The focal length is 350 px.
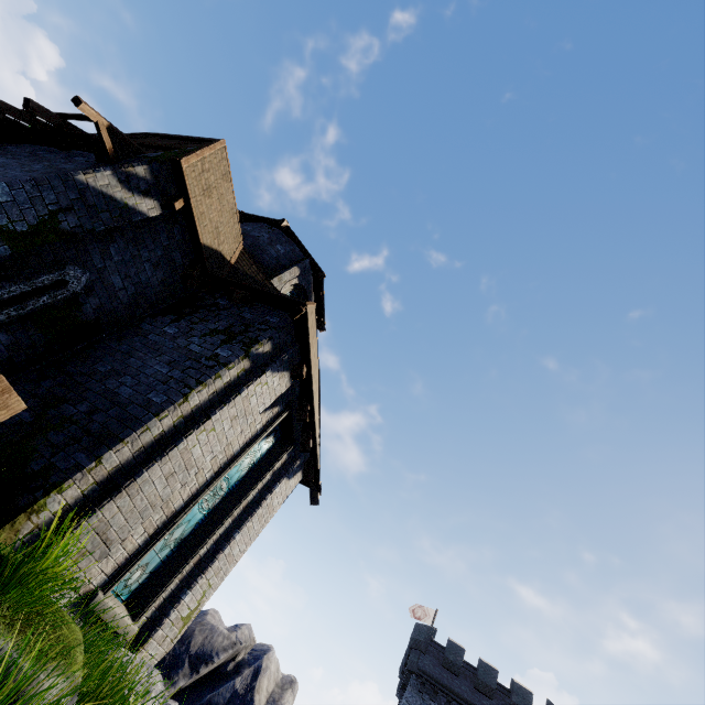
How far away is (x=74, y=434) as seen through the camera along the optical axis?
17.5 feet

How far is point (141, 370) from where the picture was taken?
656 cm

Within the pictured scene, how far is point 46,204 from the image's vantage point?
5.83 metres

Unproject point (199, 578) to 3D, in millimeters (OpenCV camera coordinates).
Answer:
(-3370, 5000, 7785)

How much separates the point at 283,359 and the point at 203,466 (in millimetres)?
2710

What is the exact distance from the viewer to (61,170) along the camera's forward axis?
6.14 metres

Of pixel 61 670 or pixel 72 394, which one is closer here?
pixel 61 670

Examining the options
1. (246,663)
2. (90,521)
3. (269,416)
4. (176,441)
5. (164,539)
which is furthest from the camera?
(246,663)

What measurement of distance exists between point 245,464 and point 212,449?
6.64 feet

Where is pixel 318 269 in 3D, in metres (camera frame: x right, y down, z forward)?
(-1.38, -3.41, 14.44)

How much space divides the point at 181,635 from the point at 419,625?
94.4 feet

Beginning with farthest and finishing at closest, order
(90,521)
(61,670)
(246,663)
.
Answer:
(246,663) → (90,521) → (61,670)

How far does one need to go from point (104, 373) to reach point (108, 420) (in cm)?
132

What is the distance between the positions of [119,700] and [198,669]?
6.33m

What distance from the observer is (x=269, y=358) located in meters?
7.81

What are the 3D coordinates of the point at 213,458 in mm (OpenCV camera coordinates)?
(-2854, 2177, 7219)

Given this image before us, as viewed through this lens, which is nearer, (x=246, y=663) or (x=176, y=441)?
(x=176, y=441)

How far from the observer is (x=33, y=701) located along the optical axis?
2594 mm

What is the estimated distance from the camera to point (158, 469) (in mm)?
5758

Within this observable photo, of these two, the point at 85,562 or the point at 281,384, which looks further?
the point at 281,384

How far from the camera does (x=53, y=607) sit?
3529 mm

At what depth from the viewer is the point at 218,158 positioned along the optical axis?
9.74m

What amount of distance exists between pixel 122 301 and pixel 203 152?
403cm
